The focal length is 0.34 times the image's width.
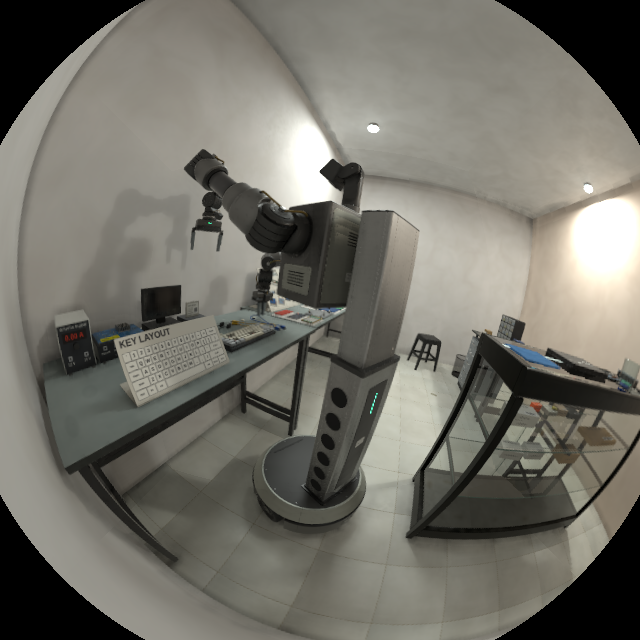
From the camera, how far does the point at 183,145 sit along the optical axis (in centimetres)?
61.3

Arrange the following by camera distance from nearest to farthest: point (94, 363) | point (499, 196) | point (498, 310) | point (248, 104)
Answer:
1. point (94, 363)
2. point (248, 104)
3. point (499, 196)
4. point (498, 310)

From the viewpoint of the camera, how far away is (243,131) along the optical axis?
88.6 centimetres

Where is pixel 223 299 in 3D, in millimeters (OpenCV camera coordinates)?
(-574, -122, 1217)

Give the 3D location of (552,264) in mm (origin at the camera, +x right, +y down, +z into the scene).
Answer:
(3189, -761, 1720)

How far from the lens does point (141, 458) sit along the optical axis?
702mm

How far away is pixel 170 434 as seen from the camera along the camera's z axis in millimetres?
917

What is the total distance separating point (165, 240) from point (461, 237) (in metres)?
3.52

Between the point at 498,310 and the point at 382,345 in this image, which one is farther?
the point at 498,310

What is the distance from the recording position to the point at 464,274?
2.77 m

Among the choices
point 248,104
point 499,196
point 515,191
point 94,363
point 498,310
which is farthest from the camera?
point 498,310

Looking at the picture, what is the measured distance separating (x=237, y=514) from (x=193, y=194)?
60.74 inches

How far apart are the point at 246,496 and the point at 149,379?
0.89 metres

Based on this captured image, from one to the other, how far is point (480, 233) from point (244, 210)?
3534 mm

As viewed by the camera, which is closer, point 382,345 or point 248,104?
point 382,345

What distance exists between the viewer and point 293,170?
1528 millimetres

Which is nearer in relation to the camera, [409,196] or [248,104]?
[248,104]

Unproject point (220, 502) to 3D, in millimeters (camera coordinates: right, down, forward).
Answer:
(-501, 918, 755)

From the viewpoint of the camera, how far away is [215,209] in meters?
0.78

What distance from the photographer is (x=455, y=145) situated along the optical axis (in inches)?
58.05

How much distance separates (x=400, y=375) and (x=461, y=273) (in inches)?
71.15

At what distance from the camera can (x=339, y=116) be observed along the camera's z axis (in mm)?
1532

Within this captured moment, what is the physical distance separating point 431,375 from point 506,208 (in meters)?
2.95
